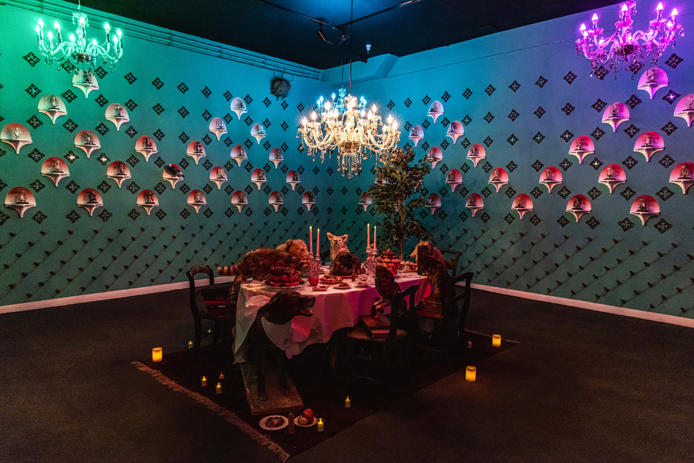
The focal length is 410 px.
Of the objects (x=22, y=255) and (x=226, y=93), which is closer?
(x=22, y=255)

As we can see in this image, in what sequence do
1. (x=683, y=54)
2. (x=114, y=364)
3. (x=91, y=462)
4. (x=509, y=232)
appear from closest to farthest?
(x=91, y=462)
(x=114, y=364)
(x=683, y=54)
(x=509, y=232)

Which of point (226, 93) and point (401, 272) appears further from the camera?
point (226, 93)

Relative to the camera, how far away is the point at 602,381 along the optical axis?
11.5 feet

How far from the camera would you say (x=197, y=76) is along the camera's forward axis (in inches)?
271

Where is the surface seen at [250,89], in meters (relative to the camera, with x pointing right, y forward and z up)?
(-1.75, 7.54, 2.57)

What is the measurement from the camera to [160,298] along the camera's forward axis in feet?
20.2

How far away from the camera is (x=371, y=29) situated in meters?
6.43

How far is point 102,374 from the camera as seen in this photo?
3547 millimetres

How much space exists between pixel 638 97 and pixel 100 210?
24.6 ft

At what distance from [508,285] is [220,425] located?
5226mm

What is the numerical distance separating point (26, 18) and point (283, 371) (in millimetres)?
5588

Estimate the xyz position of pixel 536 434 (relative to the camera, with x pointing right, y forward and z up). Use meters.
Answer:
(1.24, 2.71, -1.32)

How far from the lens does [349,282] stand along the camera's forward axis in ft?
12.4

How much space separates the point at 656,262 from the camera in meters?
5.31

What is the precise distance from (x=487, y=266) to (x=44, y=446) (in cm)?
608

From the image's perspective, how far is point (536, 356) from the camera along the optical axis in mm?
4066

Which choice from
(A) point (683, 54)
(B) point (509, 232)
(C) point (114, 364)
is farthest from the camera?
(B) point (509, 232)

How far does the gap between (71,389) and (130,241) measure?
341 cm

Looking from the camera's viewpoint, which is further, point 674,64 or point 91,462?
point 674,64

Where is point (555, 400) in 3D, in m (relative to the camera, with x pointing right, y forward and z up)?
(1.59, 3.17, -1.29)

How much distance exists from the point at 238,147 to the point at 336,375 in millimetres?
5063

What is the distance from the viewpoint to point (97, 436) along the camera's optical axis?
2.62 m
